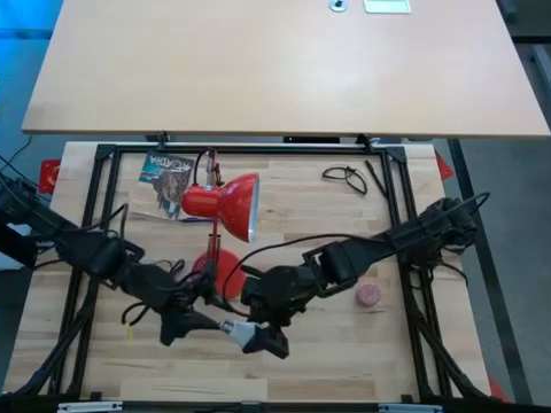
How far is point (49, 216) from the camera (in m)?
0.625
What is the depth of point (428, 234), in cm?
61.3
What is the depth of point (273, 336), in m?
0.616
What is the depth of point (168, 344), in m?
0.673
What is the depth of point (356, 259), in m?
0.608
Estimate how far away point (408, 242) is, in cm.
61.3
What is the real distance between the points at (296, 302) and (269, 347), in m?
0.092
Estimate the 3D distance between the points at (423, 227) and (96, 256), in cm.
54.7
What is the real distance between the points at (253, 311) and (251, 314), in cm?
0.8
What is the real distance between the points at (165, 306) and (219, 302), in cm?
9.9
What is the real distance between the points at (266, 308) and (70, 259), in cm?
51.5
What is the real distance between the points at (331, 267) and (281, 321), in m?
0.144
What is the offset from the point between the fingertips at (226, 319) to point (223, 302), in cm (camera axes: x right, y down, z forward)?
-0.5, -3.9, -2.1
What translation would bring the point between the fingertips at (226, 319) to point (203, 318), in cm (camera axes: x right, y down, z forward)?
-4.4, -0.1, 0.3
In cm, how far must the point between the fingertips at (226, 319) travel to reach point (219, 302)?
5.5
